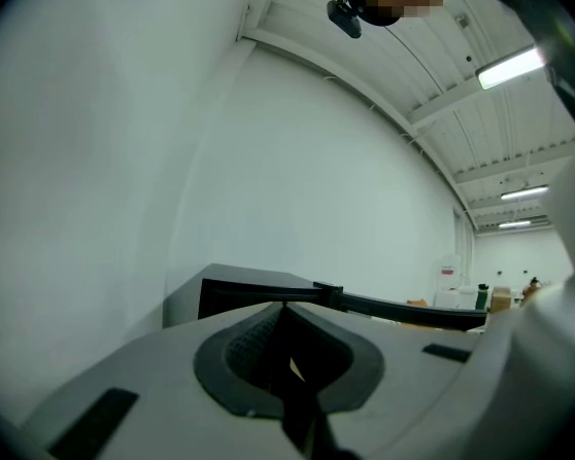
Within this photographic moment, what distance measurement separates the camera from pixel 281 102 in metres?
0.855

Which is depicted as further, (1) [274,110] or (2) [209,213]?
(1) [274,110]

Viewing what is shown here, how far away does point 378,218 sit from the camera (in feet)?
3.685

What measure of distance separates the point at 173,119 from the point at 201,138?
0.527 ft

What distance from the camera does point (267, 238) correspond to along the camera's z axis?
2.436 feet

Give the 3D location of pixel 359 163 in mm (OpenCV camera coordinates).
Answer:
(560, -515, 1091)

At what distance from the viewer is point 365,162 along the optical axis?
1.128 meters

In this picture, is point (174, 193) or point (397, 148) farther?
point (397, 148)

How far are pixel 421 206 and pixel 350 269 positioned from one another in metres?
1.486

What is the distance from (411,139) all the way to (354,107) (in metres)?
1.107

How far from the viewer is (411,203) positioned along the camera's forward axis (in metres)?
1.431

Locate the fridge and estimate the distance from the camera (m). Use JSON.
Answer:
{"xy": [237, 291], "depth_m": 0.350}

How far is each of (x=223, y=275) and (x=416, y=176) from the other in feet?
7.654

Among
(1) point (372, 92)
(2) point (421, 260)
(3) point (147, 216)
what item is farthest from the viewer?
(2) point (421, 260)

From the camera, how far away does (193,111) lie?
0.592 m

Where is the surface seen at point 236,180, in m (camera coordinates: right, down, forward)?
(-0.244, -0.237, 0.700)

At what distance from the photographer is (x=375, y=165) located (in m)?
1.192

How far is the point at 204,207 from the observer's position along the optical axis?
62.8cm
